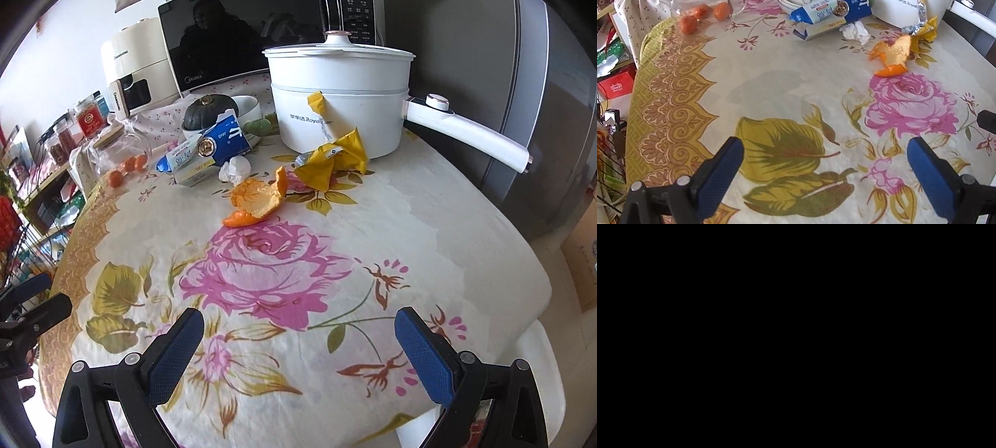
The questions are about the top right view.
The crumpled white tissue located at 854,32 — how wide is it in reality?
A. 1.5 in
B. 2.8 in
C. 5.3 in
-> A
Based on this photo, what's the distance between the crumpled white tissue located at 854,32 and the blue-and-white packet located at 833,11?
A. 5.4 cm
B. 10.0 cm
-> A
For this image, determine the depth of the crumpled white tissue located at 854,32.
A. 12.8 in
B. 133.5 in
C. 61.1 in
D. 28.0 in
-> A
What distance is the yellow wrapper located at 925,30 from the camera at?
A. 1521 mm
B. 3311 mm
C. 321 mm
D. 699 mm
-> C
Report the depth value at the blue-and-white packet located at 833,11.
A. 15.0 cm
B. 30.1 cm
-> B
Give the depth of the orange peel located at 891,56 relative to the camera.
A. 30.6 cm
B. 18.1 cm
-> A
